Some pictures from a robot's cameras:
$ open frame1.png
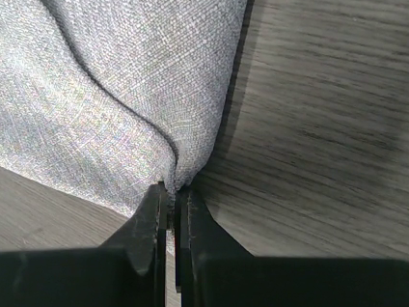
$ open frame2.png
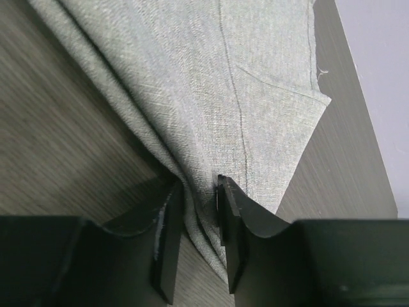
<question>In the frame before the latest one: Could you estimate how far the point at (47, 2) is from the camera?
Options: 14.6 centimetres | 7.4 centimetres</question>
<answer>14.6 centimetres</answer>
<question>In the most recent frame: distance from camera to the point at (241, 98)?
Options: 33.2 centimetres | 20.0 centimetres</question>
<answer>20.0 centimetres</answer>
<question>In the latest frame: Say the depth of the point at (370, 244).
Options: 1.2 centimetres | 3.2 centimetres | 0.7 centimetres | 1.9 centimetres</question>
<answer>3.2 centimetres</answer>
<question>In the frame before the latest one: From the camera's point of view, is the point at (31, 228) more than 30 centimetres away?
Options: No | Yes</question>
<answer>No</answer>
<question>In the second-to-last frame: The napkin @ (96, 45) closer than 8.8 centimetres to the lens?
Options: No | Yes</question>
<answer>No</answer>
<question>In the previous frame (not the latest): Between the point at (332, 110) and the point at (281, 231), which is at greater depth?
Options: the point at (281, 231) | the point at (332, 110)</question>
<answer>the point at (281, 231)</answer>
